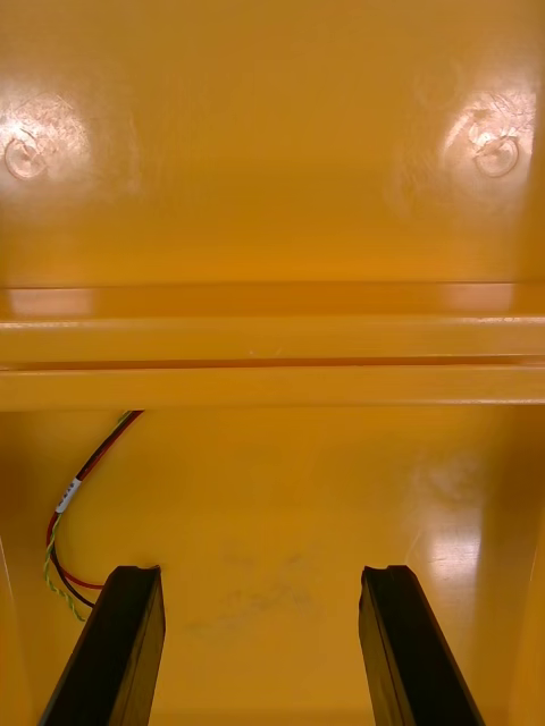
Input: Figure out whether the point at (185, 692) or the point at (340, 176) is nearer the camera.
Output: The point at (340, 176).
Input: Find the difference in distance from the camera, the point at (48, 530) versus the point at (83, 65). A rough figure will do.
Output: Approximately 55 millimetres.
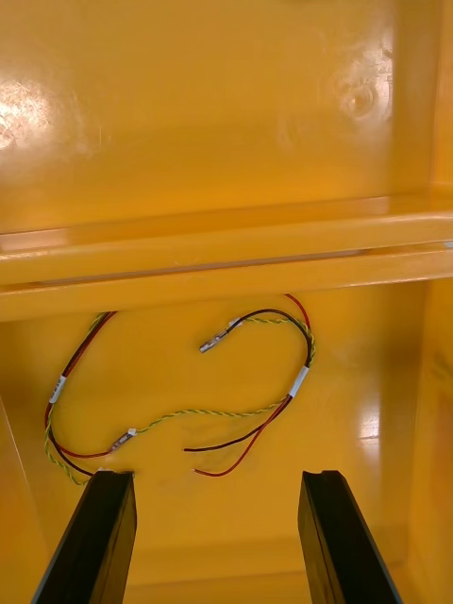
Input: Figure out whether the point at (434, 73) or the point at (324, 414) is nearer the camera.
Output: The point at (434, 73).
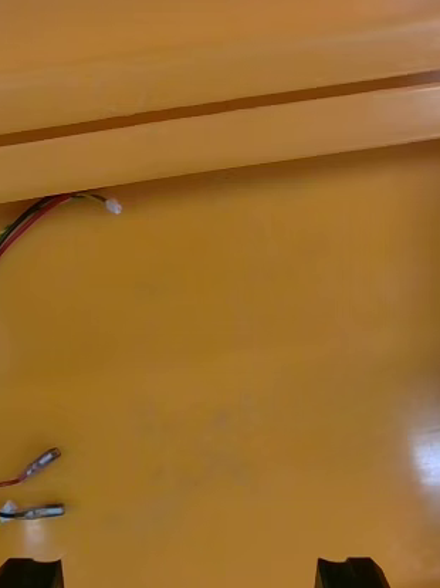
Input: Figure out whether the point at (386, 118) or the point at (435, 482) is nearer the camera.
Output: The point at (386, 118).
